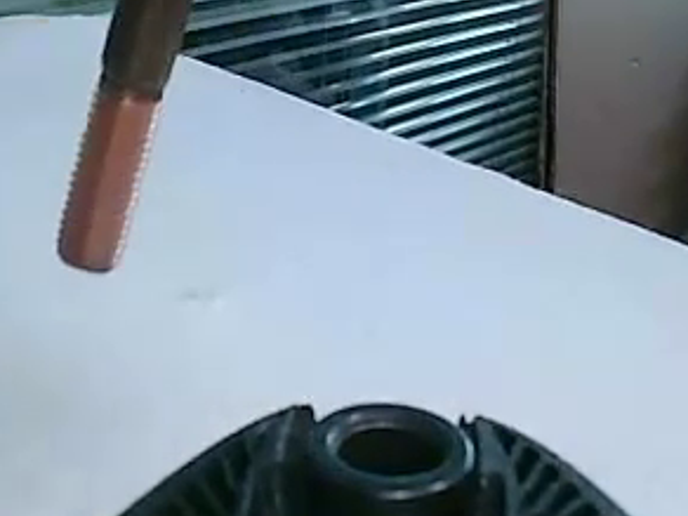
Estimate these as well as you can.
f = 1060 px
Prompt: How far off is the surface at (45,326) from whoever took this picture? Give it in centimeters. Round it. Just the number.
Response: 41

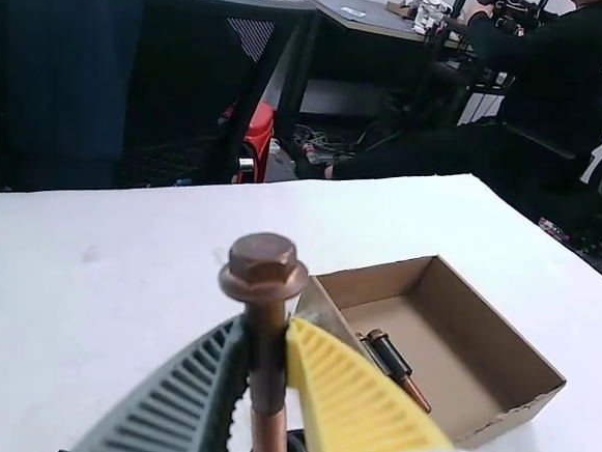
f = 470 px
Prompt: How far off is the surface at (507,396) from whoever took this picture? Give it in centimeters. Round it. Just the number.
Response: 46

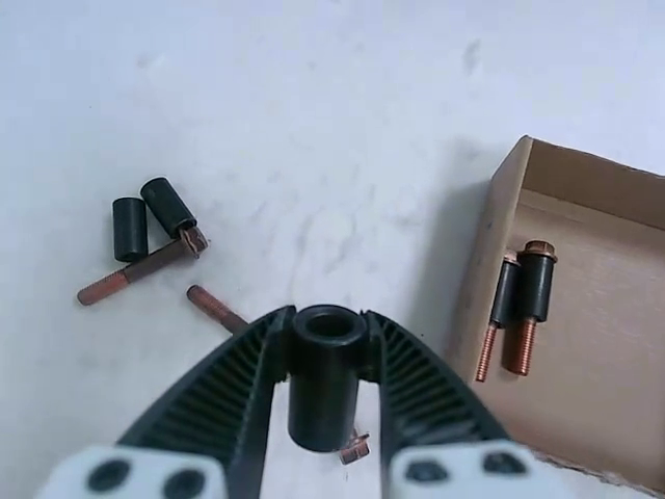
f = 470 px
Prompt: How far off is the loose bolts at (136,273) from whoever took this picture? Give it in centimeters. Round it. Just the number.
Response: 26

